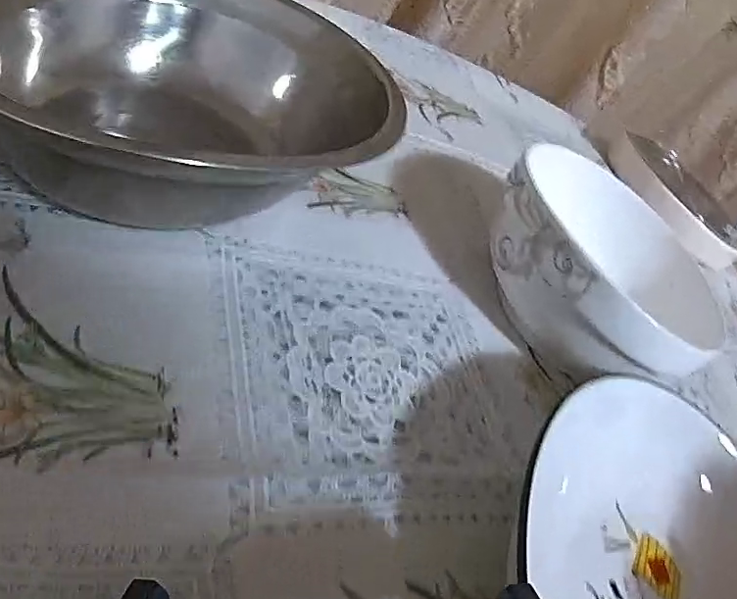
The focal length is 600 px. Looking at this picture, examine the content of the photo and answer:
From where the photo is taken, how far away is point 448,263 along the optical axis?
24.7 cm

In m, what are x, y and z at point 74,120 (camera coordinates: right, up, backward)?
(-0.106, 0.072, -0.200)

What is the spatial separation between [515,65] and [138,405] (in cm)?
76.5

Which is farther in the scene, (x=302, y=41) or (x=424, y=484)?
(x=302, y=41)

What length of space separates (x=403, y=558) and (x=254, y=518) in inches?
1.62

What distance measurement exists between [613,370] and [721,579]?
0.096 m

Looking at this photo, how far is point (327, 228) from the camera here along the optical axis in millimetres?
225

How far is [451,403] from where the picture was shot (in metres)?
0.192

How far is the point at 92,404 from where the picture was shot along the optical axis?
134 millimetres

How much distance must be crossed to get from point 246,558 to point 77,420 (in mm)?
52

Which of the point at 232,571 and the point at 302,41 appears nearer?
the point at 232,571

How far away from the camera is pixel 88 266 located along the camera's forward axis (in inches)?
6.38

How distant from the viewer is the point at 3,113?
121 millimetres

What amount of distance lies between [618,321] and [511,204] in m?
0.059

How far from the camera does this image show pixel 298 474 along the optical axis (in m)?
0.148

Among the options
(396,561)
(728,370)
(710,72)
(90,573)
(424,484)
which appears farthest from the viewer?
(710,72)

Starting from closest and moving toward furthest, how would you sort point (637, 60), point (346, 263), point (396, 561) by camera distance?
1. point (396, 561)
2. point (346, 263)
3. point (637, 60)

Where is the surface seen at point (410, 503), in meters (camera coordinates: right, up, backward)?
(0.012, -0.055, -0.158)

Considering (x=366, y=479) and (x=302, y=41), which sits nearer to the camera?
(x=366, y=479)

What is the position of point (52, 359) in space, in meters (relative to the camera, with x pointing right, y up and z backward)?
(-0.079, -0.012, -0.137)

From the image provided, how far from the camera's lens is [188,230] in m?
0.190

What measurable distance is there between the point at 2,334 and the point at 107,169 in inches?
1.98

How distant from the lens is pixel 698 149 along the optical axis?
0.494m
